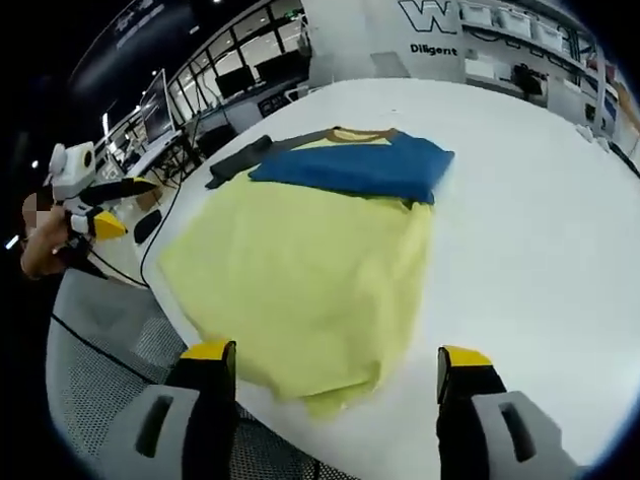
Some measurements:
what's the real distance the surface at (227, 306) to the surface at (213, 326)
Answer: ~2.6cm
what's the real distance the surface at (230, 111) to the surface at (395, 120)
Answer: ~225.4cm
what's the real distance the surface at (403, 165) to the surface at (354, 71)
Answer: ~245.6cm
If I'm looking through this camera, how far away is the surface at (395, 120)?
Answer: 38.0cm or so.
Which is the far one, the surface at (227, 306) or the surface at (230, 111)?
Answer: The surface at (230, 111) lies farther out.
what is the distance from camera to the surface at (354, 71) minus the distance to the surface at (213, 326)
Answer: Something like 167.7cm.
